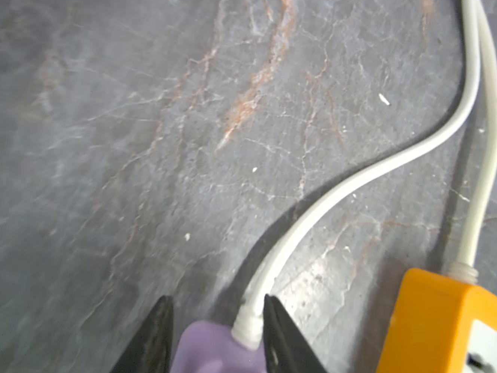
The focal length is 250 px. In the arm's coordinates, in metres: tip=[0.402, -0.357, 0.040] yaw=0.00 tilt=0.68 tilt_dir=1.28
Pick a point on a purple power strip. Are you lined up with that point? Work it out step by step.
Purple power strip: at (212, 355)
Going straight down, the gripper lands at: (203, 288)
Gap right in the image ≈ 0.003 m
Gap up in the image ≈ -0.024 m
Image right, in the arm's axes = (cos(yaw), sin(yaw)) = (cos(0.00), sin(0.00)) = (1.000, 0.000)
Image up, in the arm's axes = (-sin(yaw), cos(yaw)) = (0.000, 1.000)
Move = gap right × image right + gap up × image up = 0.003 × (1.000, 0.000) + (-0.024) × (0.000, 1.000) = (0.003, -0.024) m
Goal = tip + move = (0.402, -0.357) + (0.003, -0.024) = (0.405, -0.381) m
Distance to move = √(0.003² + (-0.024)²) = 0.024 m
Lined up (within 0.02 m)? 0.024 ≥ 0.02, so no
